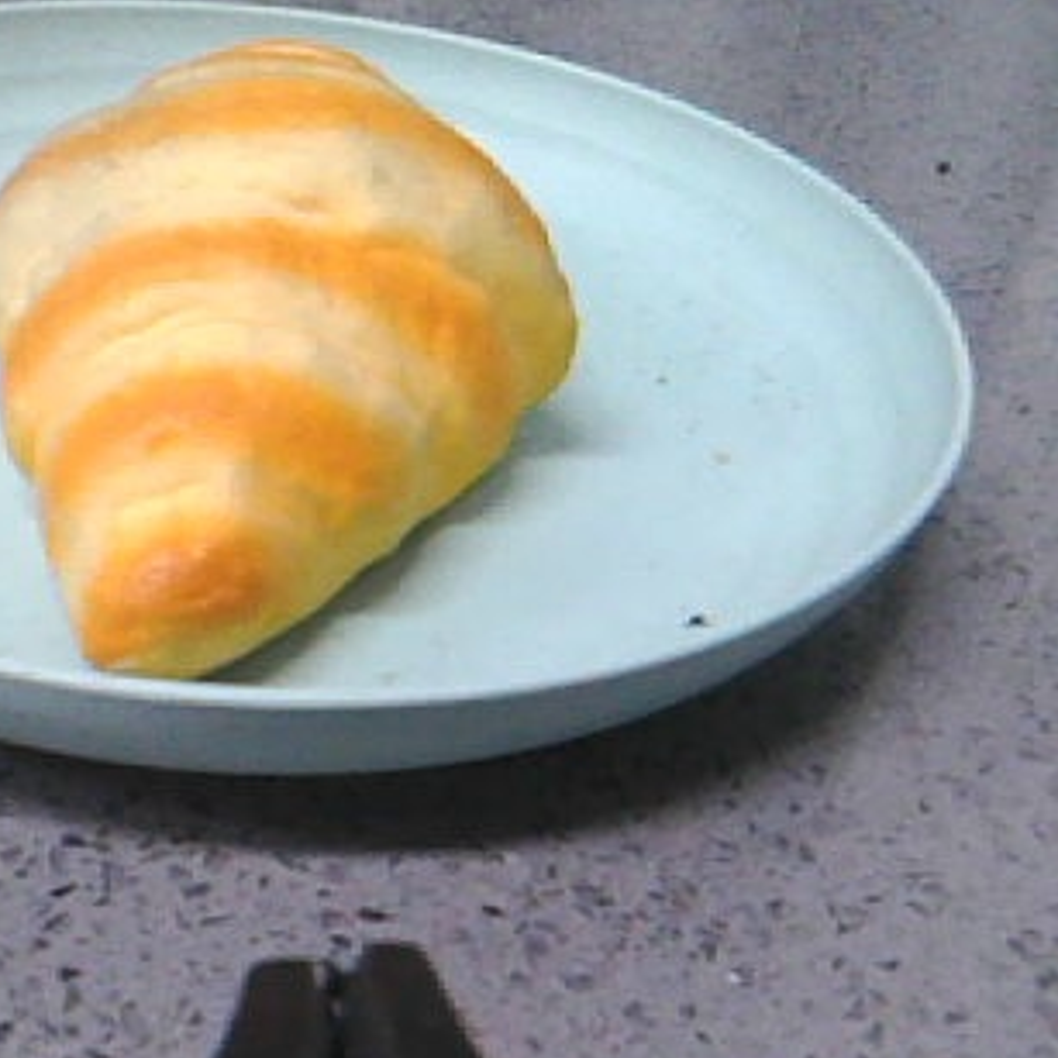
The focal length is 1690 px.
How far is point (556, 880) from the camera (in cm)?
18.8
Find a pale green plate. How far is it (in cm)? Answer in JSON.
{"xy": [759, 487], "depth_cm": 24.7}
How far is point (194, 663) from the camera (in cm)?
19.5
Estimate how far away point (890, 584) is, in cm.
23.9
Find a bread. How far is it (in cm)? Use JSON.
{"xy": [267, 332], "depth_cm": 20.2}
